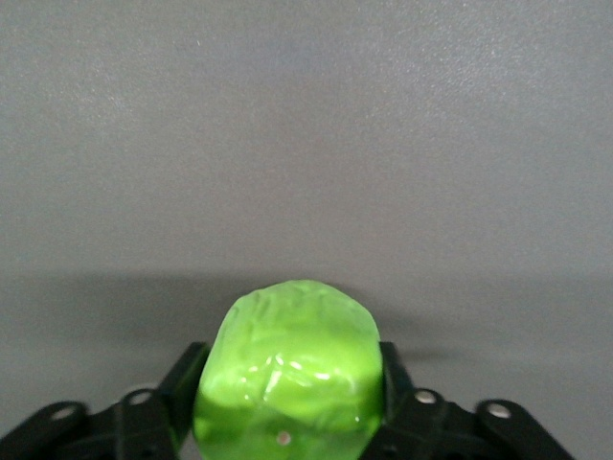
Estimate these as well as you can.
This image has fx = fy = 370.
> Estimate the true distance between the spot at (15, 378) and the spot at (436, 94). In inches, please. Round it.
10 inches.
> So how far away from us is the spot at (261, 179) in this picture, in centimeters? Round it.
17 centimeters.
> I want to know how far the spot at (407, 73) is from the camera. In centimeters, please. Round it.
16 centimeters.
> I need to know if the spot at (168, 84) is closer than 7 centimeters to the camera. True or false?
False.
